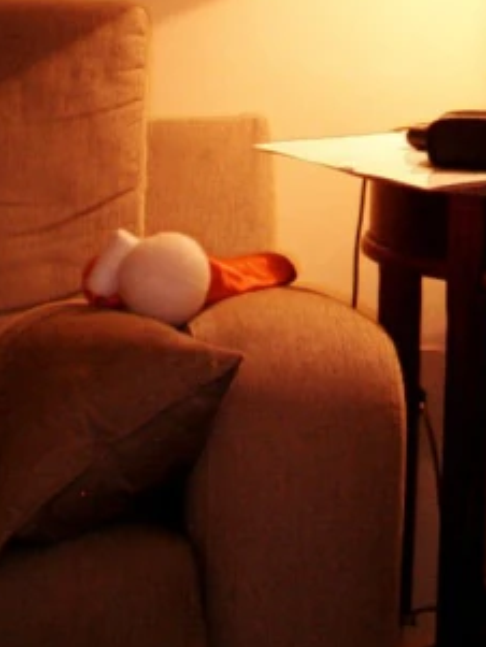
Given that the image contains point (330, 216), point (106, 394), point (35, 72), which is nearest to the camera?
point (106, 394)

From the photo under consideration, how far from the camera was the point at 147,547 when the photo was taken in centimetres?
183

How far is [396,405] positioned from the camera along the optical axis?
72.7 inches

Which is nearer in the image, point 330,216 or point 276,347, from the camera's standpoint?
point 276,347

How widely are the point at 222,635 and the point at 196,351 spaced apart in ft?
0.80

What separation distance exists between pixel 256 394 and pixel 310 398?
0.05 metres

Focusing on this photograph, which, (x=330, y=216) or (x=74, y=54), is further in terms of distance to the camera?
(x=330, y=216)

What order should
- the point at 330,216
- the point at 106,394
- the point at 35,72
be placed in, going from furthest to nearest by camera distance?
the point at 330,216, the point at 35,72, the point at 106,394

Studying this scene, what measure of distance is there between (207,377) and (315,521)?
6.1 inches

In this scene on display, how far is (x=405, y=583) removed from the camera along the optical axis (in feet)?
8.54

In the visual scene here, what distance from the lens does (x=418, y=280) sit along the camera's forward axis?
2452mm

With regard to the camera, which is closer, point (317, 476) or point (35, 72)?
point (317, 476)

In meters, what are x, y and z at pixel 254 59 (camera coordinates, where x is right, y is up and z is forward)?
(0.01, 0.34, 2.66)

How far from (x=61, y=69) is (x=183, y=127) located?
0.20 meters

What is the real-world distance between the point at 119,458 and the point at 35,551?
4.1 inches

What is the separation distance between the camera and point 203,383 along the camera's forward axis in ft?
5.93

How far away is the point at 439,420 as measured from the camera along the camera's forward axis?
9.09 ft

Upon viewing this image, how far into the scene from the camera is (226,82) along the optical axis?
266cm

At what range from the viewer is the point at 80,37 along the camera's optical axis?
7.50 feet

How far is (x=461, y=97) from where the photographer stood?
2.69 metres

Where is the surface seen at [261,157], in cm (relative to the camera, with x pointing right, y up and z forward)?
(2, 19, 241)

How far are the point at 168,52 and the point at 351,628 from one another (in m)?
1.04

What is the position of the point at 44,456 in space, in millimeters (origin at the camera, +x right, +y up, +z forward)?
(-168, -112, 1789)
